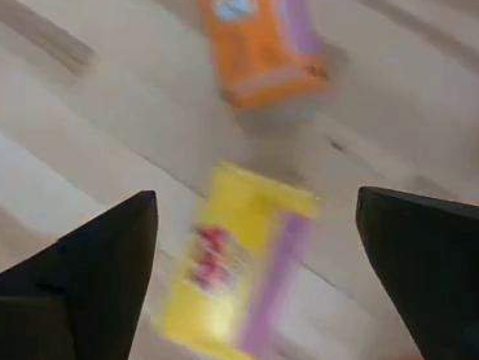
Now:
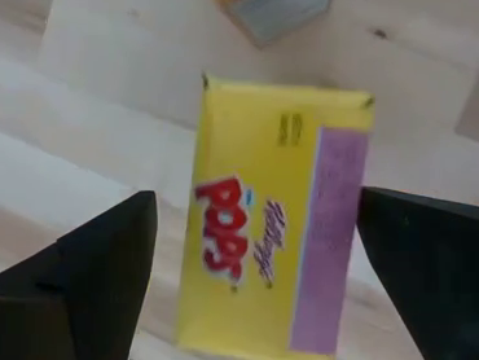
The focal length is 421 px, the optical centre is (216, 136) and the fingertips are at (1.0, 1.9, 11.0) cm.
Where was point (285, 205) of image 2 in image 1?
[252, 251]
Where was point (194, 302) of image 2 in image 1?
[185, 301]
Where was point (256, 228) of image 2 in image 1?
[236, 261]
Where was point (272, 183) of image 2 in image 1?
[246, 235]
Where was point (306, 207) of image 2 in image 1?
[264, 255]
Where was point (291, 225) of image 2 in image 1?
[252, 265]
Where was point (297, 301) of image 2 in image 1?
[247, 318]
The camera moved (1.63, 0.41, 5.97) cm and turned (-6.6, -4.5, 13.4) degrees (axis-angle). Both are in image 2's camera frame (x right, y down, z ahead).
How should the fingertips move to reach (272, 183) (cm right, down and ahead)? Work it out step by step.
In image 1: (246, 235)
Lens distortion: small, but the parallax is too slight for a reliable depth
Depth by eye ≈ 10.0 cm
Right of the camera = (x − centre x) × depth / focal length = (272 − 216) × 10.0 / 421 = 1.3 cm
Down from the camera = (y − centre y) × depth / focal length = (183 − 136) × 10.0 / 421 = 1.1 cm
Offset = (right, down, depth) − fingertips = (1.3, 1.1, 10.0) − (1.0, 1.9, 11.0) = (0.3, -0.8, -1.0) cm
Would closing now pinch that exact spot? maybe
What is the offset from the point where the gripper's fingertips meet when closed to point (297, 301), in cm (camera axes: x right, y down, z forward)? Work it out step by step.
In image 1: (247, 318)
Lens distortion: small
Corrected for the turn = (247, 318) rotated by (6.6, 4.5, -13.4) degrees = (313, 250)
Disparity in y = 250 − 301 = -51 px
Pixels from centre = 250 − 136 = 114 px
Depth = (focal length × move down − pixels from centre × move ahead) / disparity = (421 × 0.41 − 114 × 5.97) / (-51) = (172.61 − 680.58) / (-51) = -507.97 / (-51) = 10.0 cm
Right of the camera = (x − centre x) × depth / focal length = (297 − 216) × 10.0 / 421 = 1.9 cm
Down from the camera = (y − centre y) × depth / focal length = (301 − 136) × 10.0 / 421 = 3.9 cm
Offset = (right, down, depth) − fingertips = (1.9, 3.9, 10.0) − (1.0, 1.9, 11.0) = (0.9, 2.0, -1.0) cm
Would closing now pinch that exact spot? maybe
